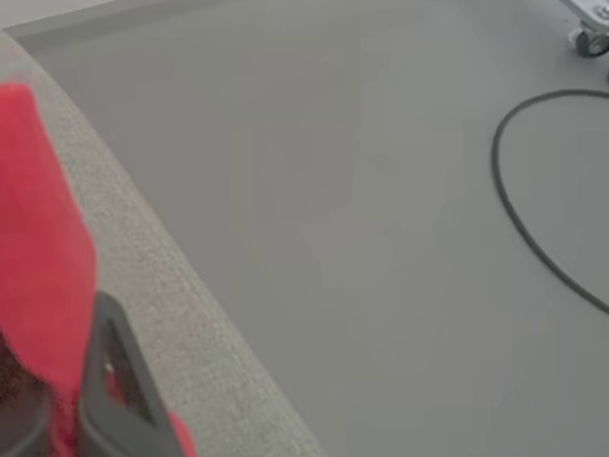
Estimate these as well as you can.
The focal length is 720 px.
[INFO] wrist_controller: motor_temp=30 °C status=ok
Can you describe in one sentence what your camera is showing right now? Red fabric is at my dark gripper on the left, beside a speckled grey-beige surface, with a smooth grey floor beyond it, a dark cable curving across the floor and part of a wheeled object in the top right corner.
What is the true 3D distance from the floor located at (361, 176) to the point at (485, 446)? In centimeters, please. 24.5 centimetres
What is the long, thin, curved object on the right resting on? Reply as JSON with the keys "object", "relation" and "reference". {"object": "dark cable", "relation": "on", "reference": "grey floor"}
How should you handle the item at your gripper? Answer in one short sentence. Hold the soft red fabric firmly but move slowly so it doesn't snag or slip.
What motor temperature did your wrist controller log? 30 °C
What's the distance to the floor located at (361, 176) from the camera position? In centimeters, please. 71.2 centimetres
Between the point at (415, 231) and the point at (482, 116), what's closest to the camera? The point at (415, 231)
